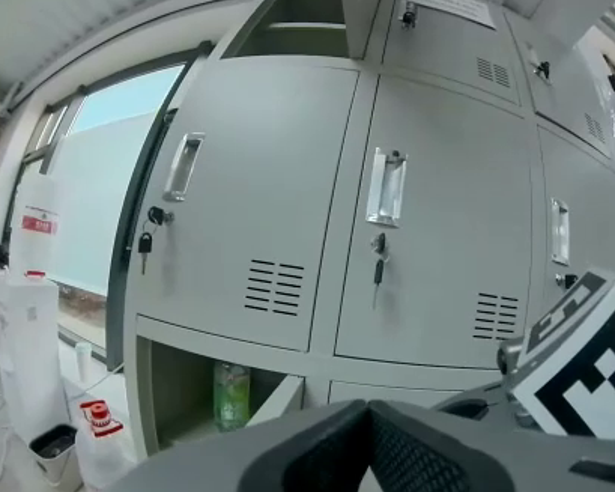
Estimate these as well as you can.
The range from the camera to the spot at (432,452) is 42 millimetres.
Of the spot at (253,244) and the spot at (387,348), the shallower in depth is the spot at (387,348).
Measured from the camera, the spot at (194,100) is 353 millimetres away.
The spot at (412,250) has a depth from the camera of 249 millimetres.
